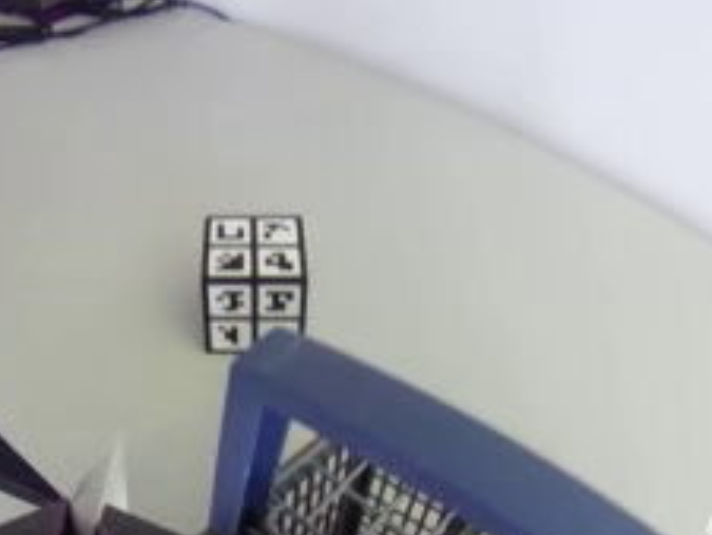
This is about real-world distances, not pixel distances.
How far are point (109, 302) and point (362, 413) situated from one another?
0.352 m

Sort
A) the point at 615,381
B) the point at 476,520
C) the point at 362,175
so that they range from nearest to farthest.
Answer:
the point at 476,520, the point at 615,381, the point at 362,175

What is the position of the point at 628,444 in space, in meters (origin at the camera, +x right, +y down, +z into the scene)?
(0.173, 0.098, 0.410)

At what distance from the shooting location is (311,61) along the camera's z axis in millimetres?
752

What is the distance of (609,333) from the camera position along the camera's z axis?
47.9cm

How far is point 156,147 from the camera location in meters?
0.605

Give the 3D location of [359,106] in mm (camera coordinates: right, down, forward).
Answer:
(9, -152, 684)

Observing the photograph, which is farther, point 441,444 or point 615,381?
point 615,381

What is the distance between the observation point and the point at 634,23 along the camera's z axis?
21.82 inches

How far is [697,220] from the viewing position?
0.597 m

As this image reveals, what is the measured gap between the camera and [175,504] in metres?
0.346

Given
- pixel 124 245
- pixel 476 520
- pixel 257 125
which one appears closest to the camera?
pixel 476 520

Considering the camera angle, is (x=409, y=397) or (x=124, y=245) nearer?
(x=409, y=397)

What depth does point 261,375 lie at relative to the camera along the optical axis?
15.4 centimetres

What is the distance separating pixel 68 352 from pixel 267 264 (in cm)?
13.8

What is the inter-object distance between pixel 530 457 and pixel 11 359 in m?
0.370

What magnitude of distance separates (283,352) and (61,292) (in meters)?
0.350

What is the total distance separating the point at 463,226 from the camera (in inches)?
21.72

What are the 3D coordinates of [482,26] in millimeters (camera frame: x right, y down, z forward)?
(132, -221, 652)

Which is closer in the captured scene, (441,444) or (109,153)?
(441,444)

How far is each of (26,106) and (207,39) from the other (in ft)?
0.748

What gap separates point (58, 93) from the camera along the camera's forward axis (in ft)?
2.231

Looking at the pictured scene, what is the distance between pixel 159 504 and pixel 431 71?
519mm
